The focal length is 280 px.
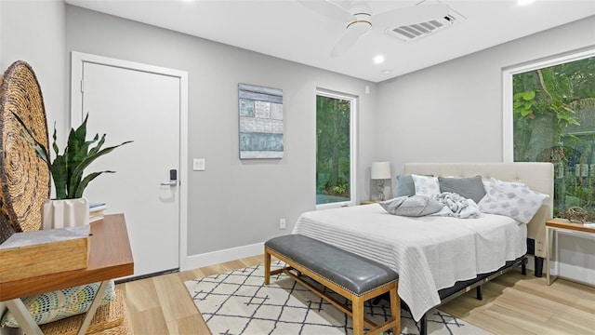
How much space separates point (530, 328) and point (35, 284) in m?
2.75

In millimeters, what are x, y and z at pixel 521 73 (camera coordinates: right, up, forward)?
(2584, 1090, 3262)

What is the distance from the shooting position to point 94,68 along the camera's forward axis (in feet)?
8.54

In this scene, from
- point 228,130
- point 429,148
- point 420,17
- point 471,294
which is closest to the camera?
point 420,17

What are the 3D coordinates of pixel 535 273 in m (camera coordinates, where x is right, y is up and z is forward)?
(2.44, -1.08, 2.88)

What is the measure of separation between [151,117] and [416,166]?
348 centimetres

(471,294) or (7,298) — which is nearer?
(7,298)

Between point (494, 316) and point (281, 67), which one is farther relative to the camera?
point (281, 67)

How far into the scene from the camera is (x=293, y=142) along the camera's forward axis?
3912 millimetres

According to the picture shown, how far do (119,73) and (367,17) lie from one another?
2327mm

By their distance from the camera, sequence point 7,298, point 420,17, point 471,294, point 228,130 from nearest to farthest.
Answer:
point 7,298 < point 420,17 < point 471,294 < point 228,130

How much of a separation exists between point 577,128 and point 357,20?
103 inches

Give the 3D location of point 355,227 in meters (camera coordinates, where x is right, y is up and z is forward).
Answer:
(0.47, -0.49, 2.30)

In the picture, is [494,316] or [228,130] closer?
[494,316]

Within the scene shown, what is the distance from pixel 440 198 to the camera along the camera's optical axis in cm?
297

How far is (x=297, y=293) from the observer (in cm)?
248

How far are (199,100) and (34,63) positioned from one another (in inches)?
64.9

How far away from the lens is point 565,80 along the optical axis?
2971 millimetres

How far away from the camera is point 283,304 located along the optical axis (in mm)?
2291

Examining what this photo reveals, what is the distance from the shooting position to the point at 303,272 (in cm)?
213

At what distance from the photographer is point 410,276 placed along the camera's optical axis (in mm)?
1789

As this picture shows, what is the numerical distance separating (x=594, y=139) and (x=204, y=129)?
3991mm

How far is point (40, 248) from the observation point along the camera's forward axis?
761 millimetres
